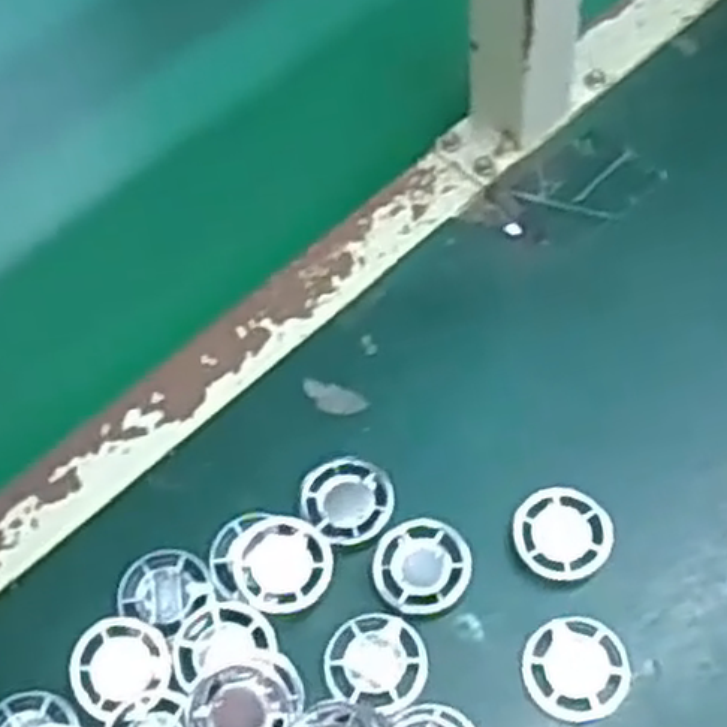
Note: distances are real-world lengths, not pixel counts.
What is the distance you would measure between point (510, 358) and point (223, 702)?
7.97 inches

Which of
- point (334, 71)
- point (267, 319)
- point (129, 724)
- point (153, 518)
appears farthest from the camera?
point (334, 71)

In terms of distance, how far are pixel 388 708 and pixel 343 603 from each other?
1.77 inches

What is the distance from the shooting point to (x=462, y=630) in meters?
0.435

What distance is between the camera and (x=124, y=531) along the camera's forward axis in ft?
1.525

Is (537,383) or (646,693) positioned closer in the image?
(646,693)

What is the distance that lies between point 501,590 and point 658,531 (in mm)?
74

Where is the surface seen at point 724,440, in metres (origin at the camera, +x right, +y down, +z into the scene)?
(0.161, 0.035, 0.481)

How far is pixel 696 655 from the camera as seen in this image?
42.5 centimetres

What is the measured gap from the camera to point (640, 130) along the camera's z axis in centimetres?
56.3

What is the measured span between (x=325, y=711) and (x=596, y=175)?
0.297 m

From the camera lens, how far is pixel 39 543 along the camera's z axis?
472mm

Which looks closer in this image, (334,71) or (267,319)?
(267,319)

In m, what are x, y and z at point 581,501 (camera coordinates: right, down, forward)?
(0.090, 0.058, 0.448)

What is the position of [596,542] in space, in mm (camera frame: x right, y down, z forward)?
(95, 73, 438)

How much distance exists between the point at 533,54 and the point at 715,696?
297 mm

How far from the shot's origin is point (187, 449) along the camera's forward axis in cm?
48.8

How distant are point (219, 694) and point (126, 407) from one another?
153 millimetres

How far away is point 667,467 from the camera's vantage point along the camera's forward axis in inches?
18.75

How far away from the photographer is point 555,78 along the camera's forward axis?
542mm

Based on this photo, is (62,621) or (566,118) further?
(566,118)

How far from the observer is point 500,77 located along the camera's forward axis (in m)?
0.537

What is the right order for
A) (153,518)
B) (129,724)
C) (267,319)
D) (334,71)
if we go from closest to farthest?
(129,724) → (153,518) → (267,319) → (334,71)
